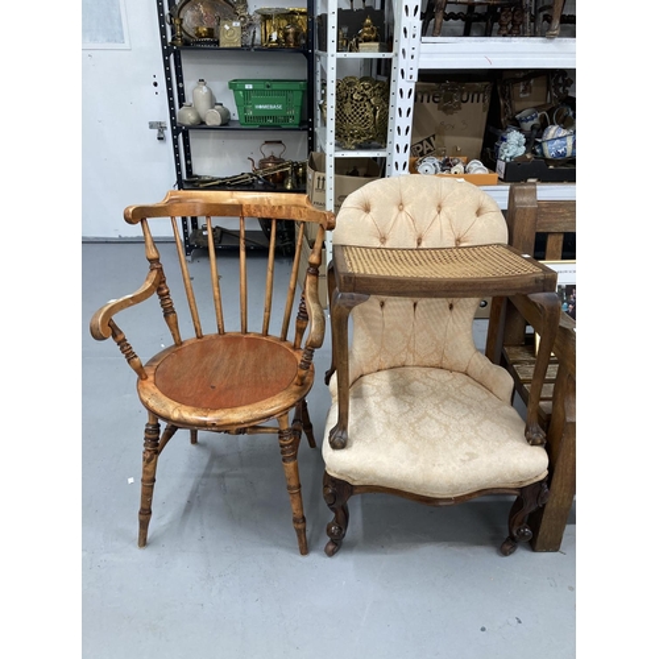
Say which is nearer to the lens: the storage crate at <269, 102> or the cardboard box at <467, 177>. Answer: The cardboard box.
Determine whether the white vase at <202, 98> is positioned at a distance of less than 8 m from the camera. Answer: Yes.
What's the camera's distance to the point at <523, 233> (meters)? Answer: About 2.258 m.
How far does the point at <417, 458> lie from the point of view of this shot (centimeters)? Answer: About 196.2 cm.
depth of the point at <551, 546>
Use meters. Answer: About 2.153 m.
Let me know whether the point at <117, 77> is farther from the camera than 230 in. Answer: No.
